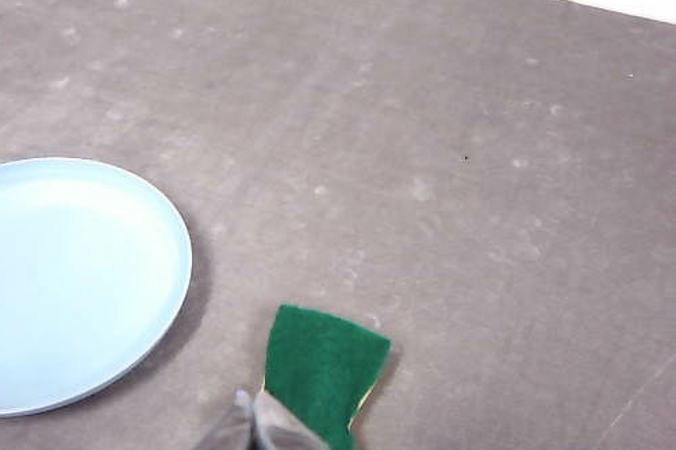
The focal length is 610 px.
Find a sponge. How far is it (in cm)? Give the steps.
Position in the image: (326, 361)
Edges: (265, 372), (362, 401)
Size in pixels = √((362 - 265)² + (401 - 372)²) = 101 px
Real size ≈ 5.6 cm
Distance = focal length · real size / size in pixels = 610 · 5.6 / 101 = 33.8 cm
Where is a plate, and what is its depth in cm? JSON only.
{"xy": [25, 284], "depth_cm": 39.9}
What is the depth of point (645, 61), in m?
0.566
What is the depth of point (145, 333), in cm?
37.7
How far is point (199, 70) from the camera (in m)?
0.554
